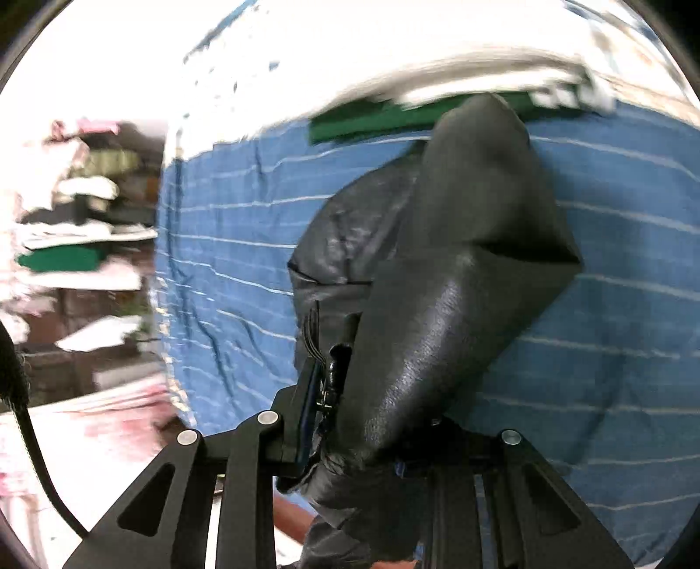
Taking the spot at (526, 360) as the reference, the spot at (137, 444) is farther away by 1.071 m.
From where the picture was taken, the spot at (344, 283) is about 0.311 m away.
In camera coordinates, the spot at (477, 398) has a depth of 0.258 m.
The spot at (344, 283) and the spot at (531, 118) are 0.281 m apart.
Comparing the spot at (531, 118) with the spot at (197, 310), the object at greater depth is the spot at (197, 310).
